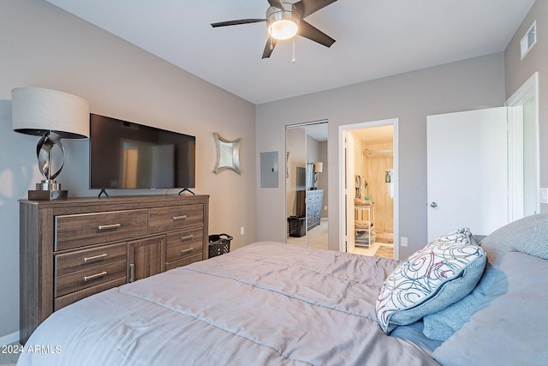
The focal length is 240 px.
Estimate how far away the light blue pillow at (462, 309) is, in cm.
81.1
